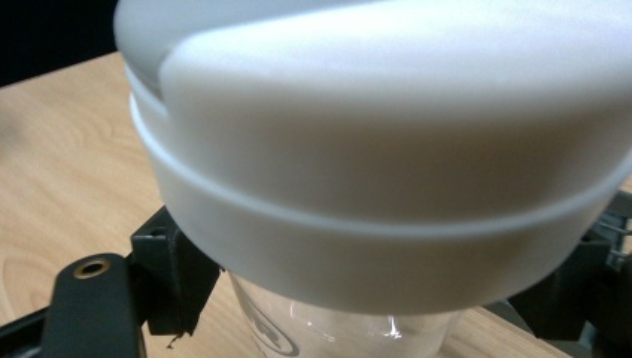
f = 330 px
Which sits further from the lens, the point at (23, 212) or the point at (88, 90)?
[1] the point at (88, 90)
[2] the point at (23, 212)
1
Which sits further from the lens, the point at (88, 126) or the point at (35, 220)?
[1] the point at (35, 220)
[2] the point at (88, 126)
2
Which sits further from the lens, the point at (79, 167) or the point at (94, 91)?
[1] the point at (94, 91)
[2] the point at (79, 167)
1
Find the depth of the point at (91, 157).
[1] 42cm
[2] 61cm
[3] 20cm
[4] 29cm
4
